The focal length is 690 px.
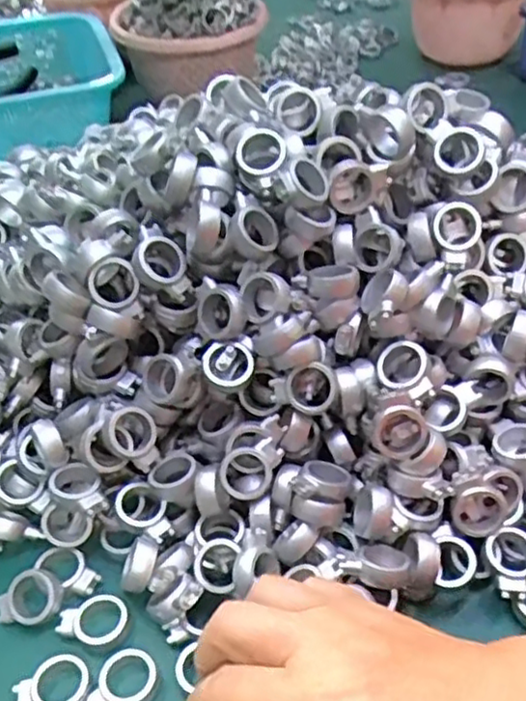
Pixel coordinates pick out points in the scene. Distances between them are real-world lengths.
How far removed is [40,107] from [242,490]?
507 millimetres

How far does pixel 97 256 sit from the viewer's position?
0.362m

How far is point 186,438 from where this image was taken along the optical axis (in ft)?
1.248

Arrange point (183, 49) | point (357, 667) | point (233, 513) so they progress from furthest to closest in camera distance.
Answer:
point (183, 49), point (233, 513), point (357, 667)

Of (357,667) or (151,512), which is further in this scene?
(151,512)

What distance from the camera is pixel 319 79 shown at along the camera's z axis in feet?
2.613

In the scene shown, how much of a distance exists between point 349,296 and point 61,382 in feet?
0.534

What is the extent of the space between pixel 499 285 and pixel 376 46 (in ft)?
1.917

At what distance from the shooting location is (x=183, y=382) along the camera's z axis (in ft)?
1.170

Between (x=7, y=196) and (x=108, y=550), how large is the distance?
0.709ft

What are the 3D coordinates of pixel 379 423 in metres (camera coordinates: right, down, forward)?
(0.056, 0.035, 0.328)

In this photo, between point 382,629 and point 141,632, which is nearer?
point 382,629

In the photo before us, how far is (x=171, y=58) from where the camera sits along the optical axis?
703 millimetres

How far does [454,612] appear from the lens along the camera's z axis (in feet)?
1.068

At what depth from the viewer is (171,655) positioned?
12.45 inches

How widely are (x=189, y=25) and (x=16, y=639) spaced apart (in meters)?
0.580

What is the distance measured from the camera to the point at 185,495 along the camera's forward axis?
1.145 feet

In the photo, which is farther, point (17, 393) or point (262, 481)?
point (17, 393)

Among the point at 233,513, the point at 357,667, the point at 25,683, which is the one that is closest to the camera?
the point at 357,667

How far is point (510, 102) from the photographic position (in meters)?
0.752

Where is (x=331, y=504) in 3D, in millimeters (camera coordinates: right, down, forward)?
(33, 76, 332)

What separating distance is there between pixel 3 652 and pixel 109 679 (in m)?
0.057

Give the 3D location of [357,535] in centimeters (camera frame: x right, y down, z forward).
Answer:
(4.6, 9.1, 33.2)
